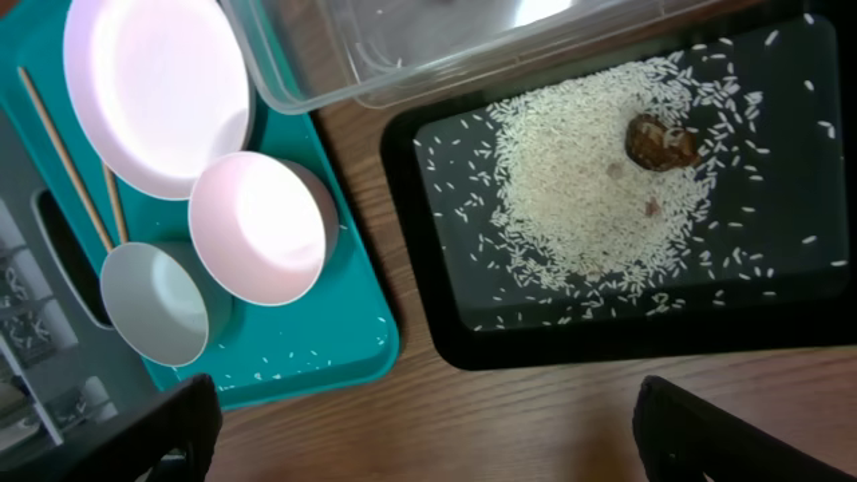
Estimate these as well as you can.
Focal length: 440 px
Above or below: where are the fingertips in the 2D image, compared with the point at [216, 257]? In the 2D image, the fingertips are below the point at [216, 257].
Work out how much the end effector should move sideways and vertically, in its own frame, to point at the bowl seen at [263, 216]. You'd move 0.136 m left and 0.061 m down.
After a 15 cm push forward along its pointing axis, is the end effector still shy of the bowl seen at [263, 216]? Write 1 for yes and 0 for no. 1
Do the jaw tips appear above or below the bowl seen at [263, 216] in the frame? In the frame, the jaw tips are below the bowl seen at [263, 216].
